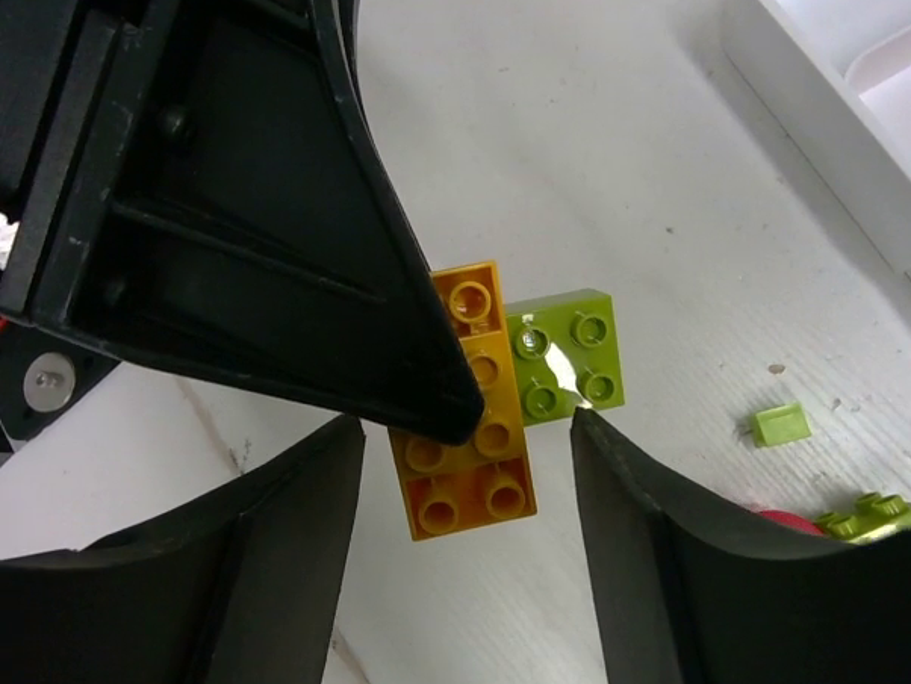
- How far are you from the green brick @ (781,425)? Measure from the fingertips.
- 12.9 centimeters.
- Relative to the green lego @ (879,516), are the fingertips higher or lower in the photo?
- Higher.
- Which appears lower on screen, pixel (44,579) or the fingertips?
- Pixel (44,579).
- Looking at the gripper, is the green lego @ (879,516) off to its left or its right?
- Right.
